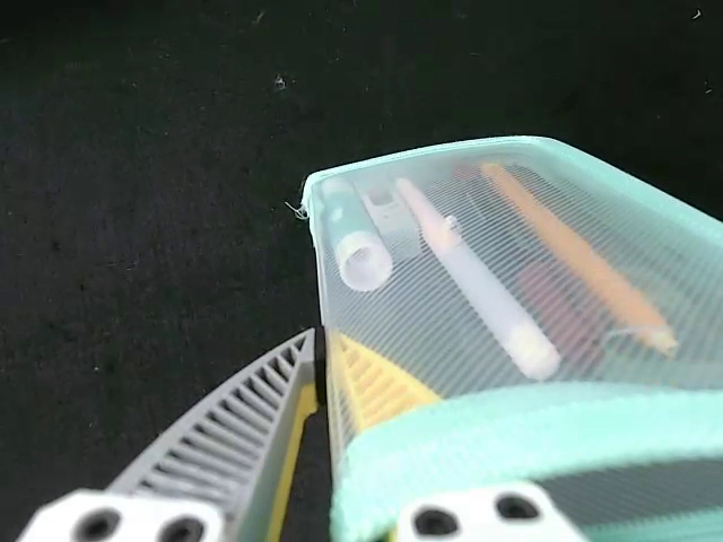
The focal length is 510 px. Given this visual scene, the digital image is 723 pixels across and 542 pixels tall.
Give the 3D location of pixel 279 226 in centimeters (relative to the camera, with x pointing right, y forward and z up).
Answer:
(-3.3, 24.3, 1.8)

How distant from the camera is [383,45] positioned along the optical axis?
0.246 m

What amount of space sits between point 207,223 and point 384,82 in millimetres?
108

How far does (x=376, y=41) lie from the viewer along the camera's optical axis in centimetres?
24.7

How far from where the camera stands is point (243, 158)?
247 millimetres

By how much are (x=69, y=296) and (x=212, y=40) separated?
0.143 m

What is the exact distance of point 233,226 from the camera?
9.63 inches

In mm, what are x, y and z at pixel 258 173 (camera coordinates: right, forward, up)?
(-44, 246, 44)

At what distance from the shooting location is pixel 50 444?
243mm

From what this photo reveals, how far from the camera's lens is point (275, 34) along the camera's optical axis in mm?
251

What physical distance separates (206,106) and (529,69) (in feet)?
0.506

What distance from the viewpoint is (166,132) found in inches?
9.92

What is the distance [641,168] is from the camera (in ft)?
0.760

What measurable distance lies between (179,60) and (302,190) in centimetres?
9.1
